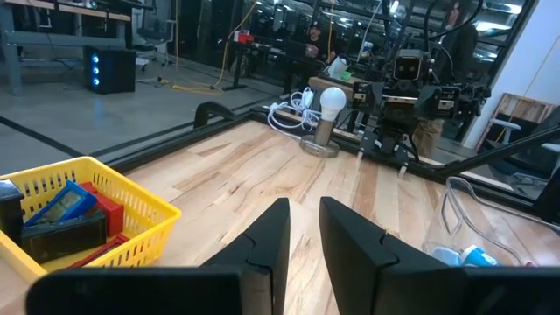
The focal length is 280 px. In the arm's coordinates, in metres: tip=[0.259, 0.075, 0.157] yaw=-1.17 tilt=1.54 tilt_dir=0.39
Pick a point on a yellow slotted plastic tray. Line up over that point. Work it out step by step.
Yellow slotted plastic tray: at (152, 215)
Going straight down, the gripper lands: below the image
Error right in the image ≈ -0.116 m
Error up in the image ≈ 0.154 m
Image right, in the arm's axes = (cos(yaw), sin(yaw)) = (cos(-1.17), sin(-1.17)) = (0.390, -0.921)
Image up, in the arm's axes = (-sin(yaw), cos(yaw)) = (0.921, 0.390)
Move = error right × image right + error up × image up = -0.116 × (0.390, -0.921) + 0.154 × (0.921, 0.390) = (0.097, 0.167) m
Target = tip + move = (0.259, 0.075) + (0.097, 0.167) = (0.356, 0.242) m
Length of the move = √(0.097² + 0.167²) = 0.193 m
Lined up before the move (within 0.02 m)? 0.193 ≥ 0.02, so no
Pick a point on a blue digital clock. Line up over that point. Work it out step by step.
Blue digital clock: at (73, 201)
Going straight down, the gripper lands: below the image
Error right in the image ≈ -0.199 m
Error up in the image ≈ 0.157 m
Image right, in the arm's axes = (cos(yaw), sin(yaw)) = (cos(-1.17), sin(-1.17)) = (0.390, -0.921)
Image up, in the arm's axes = (-sin(yaw), cos(yaw)) = (0.921, 0.390)
Move = error right × image right + error up × image up = -0.199 × (0.390, -0.921) + 0.157 × (0.921, 0.390) = (0.067, 0.245) m
Target = tip + move = (0.259, 0.075) + (0.067, 0.245) = (0.326, 0.320) m
Length of the move = √(0.067² + 0.245²) = 0.254 m
Lined up before the move (within 0.02 m)? 0.254 ≥ 0.02, so no
